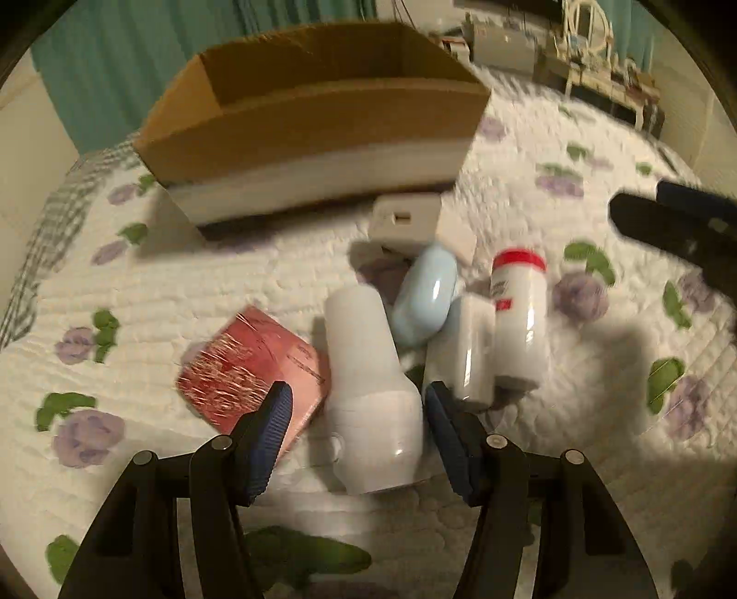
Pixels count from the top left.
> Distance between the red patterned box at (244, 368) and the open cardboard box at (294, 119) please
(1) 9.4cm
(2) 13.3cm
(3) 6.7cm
(2)
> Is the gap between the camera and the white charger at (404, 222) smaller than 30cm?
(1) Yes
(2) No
(1)
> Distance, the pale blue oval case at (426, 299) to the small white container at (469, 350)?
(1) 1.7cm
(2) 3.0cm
(2)
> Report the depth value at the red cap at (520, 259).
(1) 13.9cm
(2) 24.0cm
(1)
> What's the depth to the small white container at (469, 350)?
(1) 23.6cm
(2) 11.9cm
(2)
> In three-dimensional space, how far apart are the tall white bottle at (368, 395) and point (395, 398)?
1.0cm
